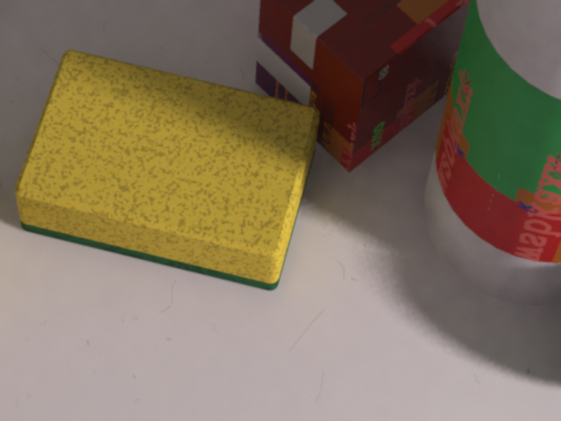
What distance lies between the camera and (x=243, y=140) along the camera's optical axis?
0.73 m

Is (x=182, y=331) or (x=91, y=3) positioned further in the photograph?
(x=91, y=3)

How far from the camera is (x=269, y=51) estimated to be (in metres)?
0.75

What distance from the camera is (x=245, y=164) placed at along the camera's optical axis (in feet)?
2.39

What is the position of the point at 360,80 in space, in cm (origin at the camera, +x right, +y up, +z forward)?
(3.1, 5.0, 70.4)

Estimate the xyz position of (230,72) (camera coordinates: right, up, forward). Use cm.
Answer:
(-2.2, 5.9, 78.8)

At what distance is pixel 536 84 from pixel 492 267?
13.3 cm

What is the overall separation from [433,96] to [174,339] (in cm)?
15.2

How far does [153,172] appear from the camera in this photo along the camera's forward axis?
2.380 feet

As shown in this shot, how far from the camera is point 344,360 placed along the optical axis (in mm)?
729

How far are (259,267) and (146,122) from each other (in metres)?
0.07

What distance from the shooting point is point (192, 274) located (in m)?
0.74

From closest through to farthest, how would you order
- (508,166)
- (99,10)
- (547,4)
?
1. (547,4)
2. (508,166)
3. (99,10)

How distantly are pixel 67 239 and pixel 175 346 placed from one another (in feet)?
0.21

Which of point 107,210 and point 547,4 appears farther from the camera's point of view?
point 107,210

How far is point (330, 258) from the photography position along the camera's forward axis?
0.75m

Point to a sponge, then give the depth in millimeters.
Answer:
[167,169], 726 millimeters

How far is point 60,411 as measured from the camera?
71.4cm
